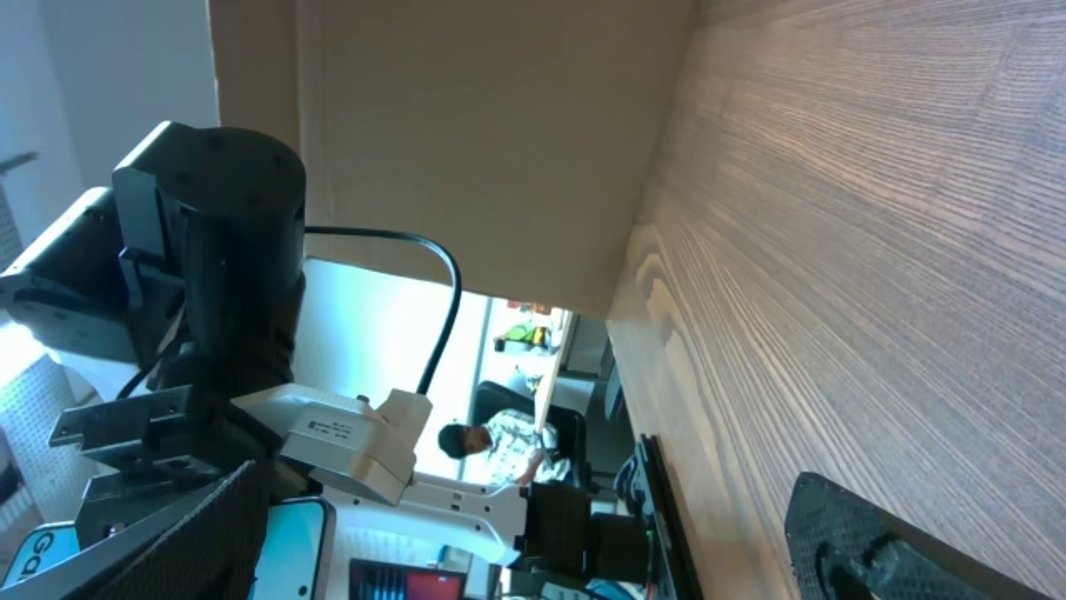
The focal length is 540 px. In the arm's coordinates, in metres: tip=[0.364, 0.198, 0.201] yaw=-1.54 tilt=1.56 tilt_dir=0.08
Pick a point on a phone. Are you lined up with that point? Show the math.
Phone: at (297, 544)
Spot straight below the gripper: right of the picture
Gap right in the picture ≈ -0.132 m
Gap up in the picture ≈ 0.079 m
Picture right, in the arm's axes = (cos(yaw), sin(yaw)) = (cos(-1.54), sin(-1.54)) = (0.031, -1.000)
Picture up, in the arm's axes = (-sin(yaw), cos(yaw)) = (1.000, 0.031)
Move = gap right * picture right + gap up * picture up = -0.132 * (0.031, -1.000) + 0.079 * (1.000, 0.031) = (0.075, 0.134) m
New position = tip + move = (0.364, 0.198) + (0.075, 0.134) = (0.439, 0.332) m
Length of the move = sqrt(0.075^2 + 0.134^2) = 0.154 m
Lined up (within 0.02 m)? 0.154 >= 0.02, so no
